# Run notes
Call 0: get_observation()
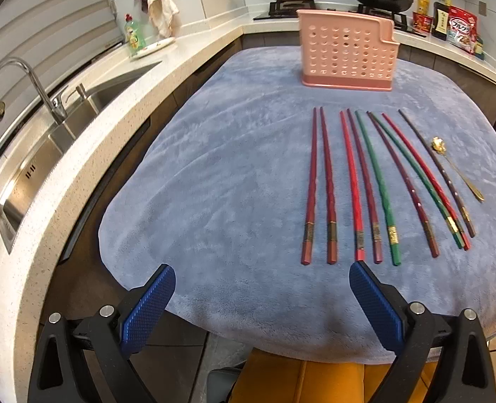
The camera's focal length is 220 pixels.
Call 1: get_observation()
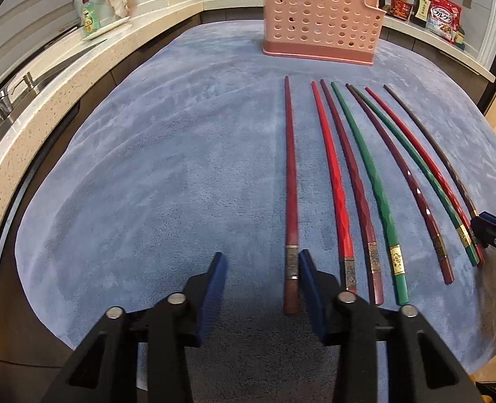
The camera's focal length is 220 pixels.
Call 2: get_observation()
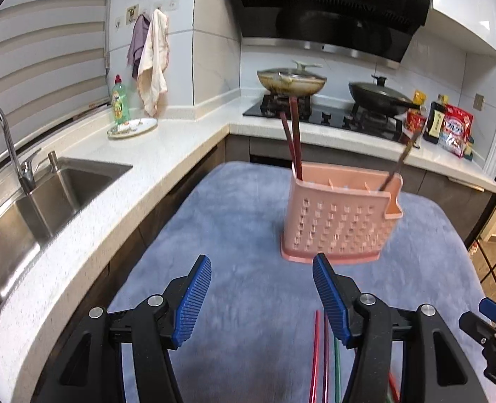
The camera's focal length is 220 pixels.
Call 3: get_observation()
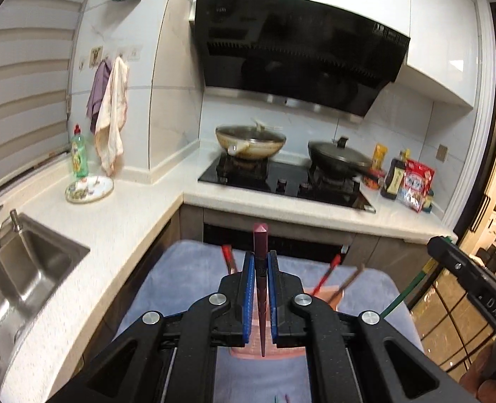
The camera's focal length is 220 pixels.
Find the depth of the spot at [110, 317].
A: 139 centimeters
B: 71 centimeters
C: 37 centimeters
C
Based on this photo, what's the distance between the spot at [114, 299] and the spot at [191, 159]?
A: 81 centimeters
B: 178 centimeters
A
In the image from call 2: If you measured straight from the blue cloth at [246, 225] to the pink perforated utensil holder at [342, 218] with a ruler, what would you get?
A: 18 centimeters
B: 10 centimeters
A
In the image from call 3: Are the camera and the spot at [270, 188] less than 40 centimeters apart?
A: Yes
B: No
B
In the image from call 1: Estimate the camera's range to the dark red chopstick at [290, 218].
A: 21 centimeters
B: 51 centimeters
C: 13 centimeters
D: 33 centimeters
C
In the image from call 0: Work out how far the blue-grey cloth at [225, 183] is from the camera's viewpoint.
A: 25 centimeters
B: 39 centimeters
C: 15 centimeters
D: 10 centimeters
A
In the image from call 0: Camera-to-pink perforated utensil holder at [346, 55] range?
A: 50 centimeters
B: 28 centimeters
B
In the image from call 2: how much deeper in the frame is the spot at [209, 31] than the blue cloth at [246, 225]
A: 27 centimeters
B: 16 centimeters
A
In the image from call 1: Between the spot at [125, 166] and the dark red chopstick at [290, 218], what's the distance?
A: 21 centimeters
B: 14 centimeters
B
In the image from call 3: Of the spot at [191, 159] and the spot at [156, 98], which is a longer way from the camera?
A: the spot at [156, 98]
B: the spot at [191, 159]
B
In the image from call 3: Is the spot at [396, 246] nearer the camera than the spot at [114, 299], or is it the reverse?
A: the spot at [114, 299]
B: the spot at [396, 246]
A
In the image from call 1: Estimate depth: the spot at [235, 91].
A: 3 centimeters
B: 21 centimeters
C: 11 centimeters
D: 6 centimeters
B
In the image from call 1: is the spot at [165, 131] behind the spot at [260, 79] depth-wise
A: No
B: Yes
A
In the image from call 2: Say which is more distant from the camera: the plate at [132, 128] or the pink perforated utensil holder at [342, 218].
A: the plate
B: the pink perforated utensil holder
A
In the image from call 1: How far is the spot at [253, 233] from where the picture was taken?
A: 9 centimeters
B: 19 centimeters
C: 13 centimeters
C
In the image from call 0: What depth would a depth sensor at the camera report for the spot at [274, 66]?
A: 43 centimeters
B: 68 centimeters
A
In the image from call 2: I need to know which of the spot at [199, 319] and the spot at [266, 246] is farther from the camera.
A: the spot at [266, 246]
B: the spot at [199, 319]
A
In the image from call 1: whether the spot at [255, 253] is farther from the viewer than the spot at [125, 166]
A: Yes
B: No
B
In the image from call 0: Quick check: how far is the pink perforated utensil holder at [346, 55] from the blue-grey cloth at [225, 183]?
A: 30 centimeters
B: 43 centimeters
A
